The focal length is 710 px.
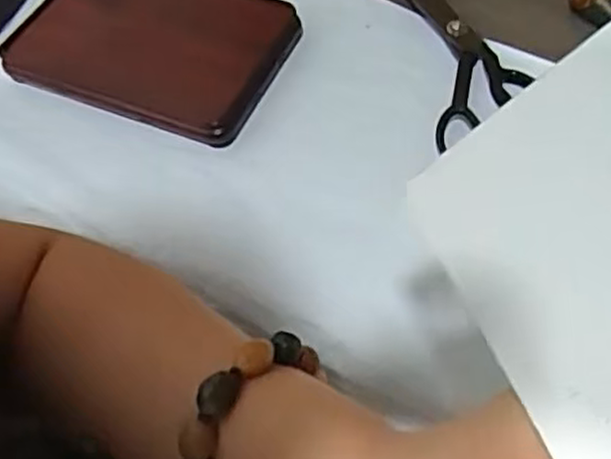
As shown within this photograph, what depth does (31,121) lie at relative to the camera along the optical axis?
534 millimetres

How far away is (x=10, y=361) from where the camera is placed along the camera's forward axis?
318 mm

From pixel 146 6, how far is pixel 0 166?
15.5 centimetres

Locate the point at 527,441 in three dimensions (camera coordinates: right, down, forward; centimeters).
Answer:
(6.3, 5.8, 20.0)

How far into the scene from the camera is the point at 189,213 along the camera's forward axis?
49.1 cm

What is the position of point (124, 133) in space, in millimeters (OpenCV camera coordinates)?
(-127, -71, 522)

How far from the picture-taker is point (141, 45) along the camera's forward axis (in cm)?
52.3

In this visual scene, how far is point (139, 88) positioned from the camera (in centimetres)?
50.3

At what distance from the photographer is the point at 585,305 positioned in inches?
7.11

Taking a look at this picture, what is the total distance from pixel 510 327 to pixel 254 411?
0.11 meters

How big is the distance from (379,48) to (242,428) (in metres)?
0.36

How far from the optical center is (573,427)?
0.19m

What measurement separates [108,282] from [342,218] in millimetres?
178

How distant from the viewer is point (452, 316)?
1.405 ft

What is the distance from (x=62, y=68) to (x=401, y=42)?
0.25 meters

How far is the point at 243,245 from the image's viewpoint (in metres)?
0.47

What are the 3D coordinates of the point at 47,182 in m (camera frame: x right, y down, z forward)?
(-0.176, -0.035, 0.515)
